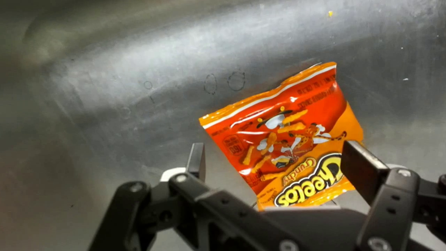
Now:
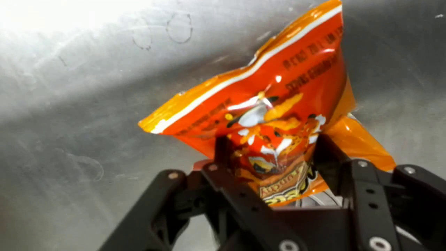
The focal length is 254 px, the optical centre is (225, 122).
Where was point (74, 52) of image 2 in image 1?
[161, 94]
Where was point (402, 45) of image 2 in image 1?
[383, 96]
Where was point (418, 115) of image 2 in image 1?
[394, 142]
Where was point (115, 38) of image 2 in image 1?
[191, 86]
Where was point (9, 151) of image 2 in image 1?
[100, 162]
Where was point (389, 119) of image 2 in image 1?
[375, 144]
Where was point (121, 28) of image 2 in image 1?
[197, 80]
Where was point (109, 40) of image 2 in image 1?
[187, 87]
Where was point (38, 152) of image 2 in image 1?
[121, 163]
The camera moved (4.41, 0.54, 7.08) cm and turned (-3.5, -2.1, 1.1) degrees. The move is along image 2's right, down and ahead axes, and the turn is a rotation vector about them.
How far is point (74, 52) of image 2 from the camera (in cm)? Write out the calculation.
Match in image 1: (161, 94)
Lens distortion: small
Corrected for the turn = (161, 94) rotated by (3.5, 2.1, -1.1) degrees = (170, 80)
Disparity in x = 170 - 74 = 96 px
Pixels from centre = 170 - 225 = -55 px
Depth = (focal length * move right - pixels from centre * move ahead) / disparity = (254 * 4.41 - (-55) * 7.08) / 96 = (1120.14 - (-389.4)) / 96 = 1509.54 / 96 = 15.7 cm
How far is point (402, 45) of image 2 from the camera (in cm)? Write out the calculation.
Match in image 1: (383, 96)
Lens distortion: small
Corrected for the turn = (383, 96) rotated by (3.5, 2.1, -1.1) degrees = (397, 76)
Disparity in y = 76 - 45 = 31 px
Pixels from centre = 76 - 122 = -46 px
Depth = (focal length * move down - pixels from centre * move ahead) / disparity = (254 * 0.54 - (-46) * 7.08) / 31 = (137.16 - (-325.68)) / 31 = 462.84 / 31 = 14.9 cm
